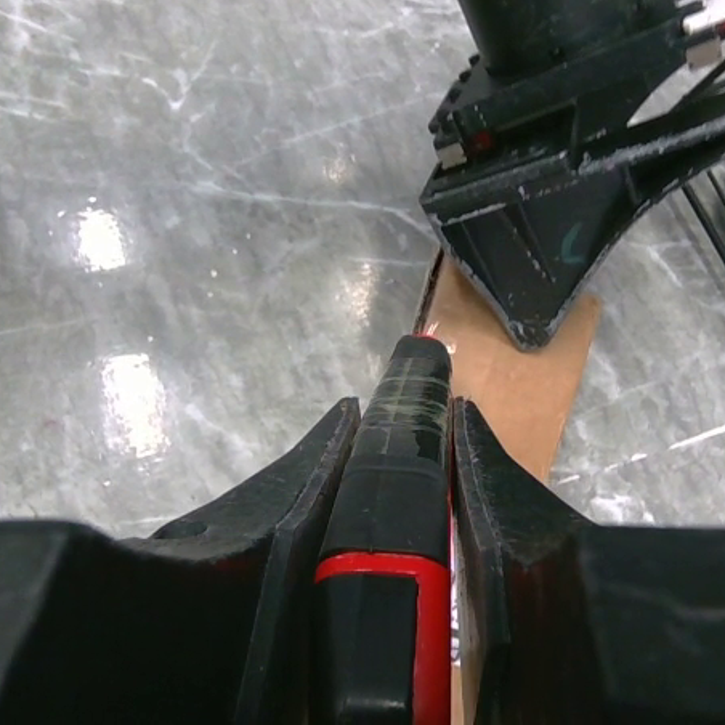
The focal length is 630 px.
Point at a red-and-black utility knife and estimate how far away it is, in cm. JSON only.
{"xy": [380, 611], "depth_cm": 8.0}
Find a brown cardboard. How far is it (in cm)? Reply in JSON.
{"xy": [523, 392], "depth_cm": 25.8}
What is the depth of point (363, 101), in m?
0.35
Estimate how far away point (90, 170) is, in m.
0.32
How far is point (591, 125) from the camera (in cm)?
18.9
